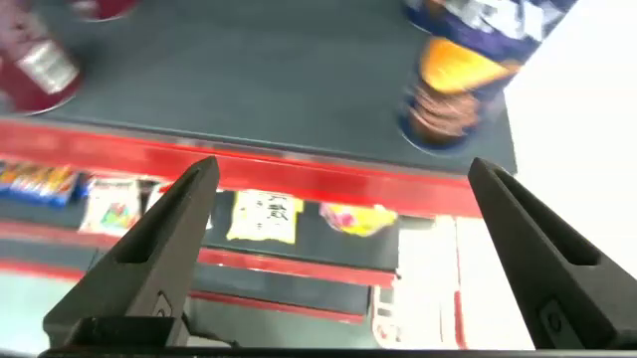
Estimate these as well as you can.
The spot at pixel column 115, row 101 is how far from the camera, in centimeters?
27.3

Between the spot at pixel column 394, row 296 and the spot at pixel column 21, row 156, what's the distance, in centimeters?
95.2

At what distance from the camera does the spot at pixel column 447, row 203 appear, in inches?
10.6

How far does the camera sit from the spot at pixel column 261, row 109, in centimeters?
27.2

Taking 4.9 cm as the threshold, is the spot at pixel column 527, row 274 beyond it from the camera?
yes

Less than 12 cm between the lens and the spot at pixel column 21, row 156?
no

